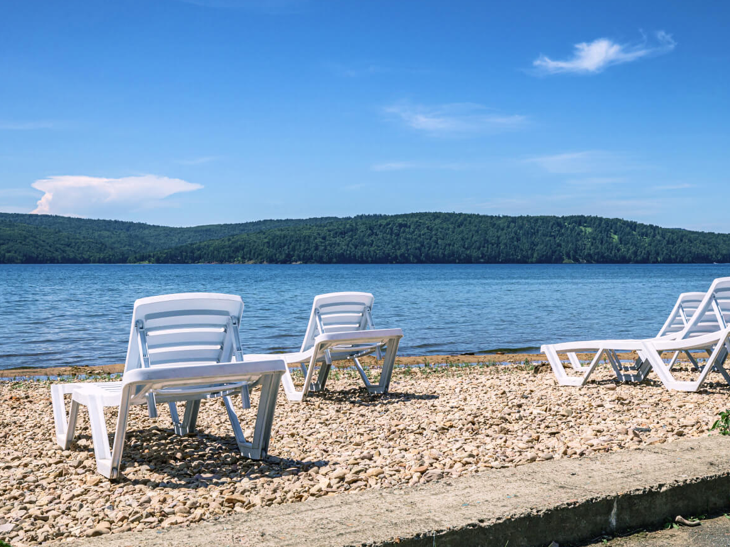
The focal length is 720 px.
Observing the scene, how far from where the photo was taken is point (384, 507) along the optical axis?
3299 mm

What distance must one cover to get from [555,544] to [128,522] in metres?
2.11

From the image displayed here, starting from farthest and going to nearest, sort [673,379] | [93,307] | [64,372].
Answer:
[93,307] → [64,372] → [673,379]

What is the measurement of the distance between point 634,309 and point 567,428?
31878 mm

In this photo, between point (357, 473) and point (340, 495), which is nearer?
point (340, 495)

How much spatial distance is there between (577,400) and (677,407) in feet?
3.07

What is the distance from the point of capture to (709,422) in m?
5.93

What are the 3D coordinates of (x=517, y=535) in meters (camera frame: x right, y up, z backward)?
(0.67, -1.16, -3.16)

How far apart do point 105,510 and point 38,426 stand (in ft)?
10.8

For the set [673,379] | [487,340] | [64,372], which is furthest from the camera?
[487,340]

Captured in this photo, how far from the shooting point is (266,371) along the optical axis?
4512 millimetres

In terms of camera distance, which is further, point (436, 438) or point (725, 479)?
point (436, 438)

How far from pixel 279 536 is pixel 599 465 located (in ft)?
6.28

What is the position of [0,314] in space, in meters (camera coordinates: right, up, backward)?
(-15.56, -1.75, -31.11)

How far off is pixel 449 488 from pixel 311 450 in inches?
71.3

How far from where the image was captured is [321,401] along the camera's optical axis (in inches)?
313

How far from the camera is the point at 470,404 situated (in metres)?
7.19

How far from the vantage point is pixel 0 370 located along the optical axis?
49.3 feet

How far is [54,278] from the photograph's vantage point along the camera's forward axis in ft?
257

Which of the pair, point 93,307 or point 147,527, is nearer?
point 147,527

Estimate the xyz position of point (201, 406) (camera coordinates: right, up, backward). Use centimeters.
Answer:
(-176, -144, -779)

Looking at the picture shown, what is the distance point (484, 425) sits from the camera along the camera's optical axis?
231 inches

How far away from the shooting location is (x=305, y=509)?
3353 mm
